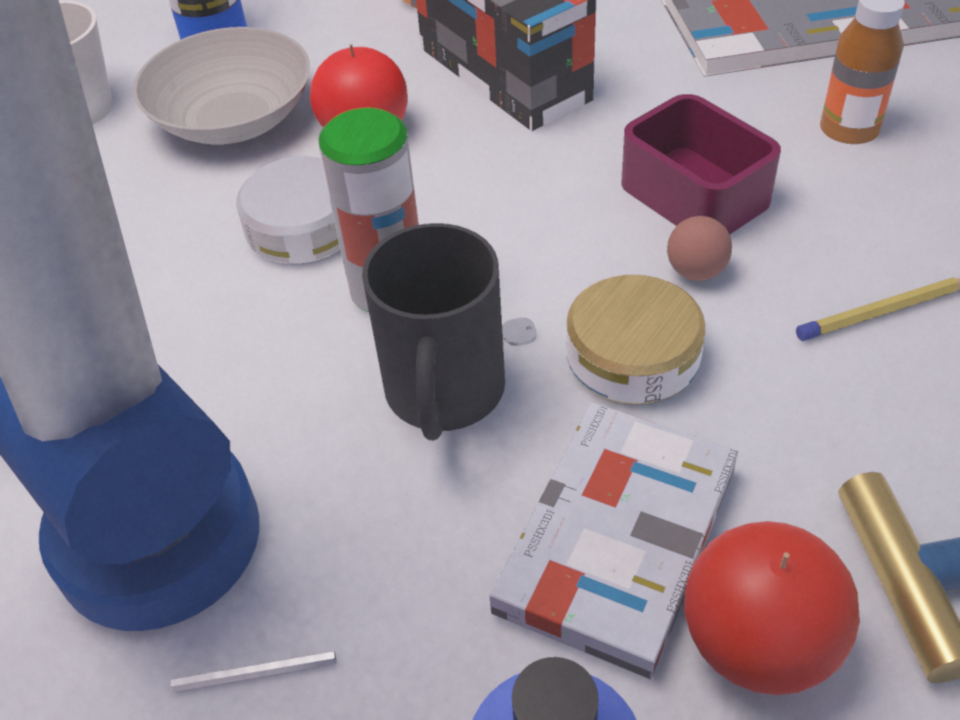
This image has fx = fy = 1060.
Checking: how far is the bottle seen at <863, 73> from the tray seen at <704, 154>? 12.3 cm.
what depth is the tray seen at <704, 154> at 79.5 cm.
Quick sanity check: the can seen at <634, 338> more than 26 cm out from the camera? Yes.
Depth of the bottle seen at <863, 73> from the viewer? 75.8 cm.
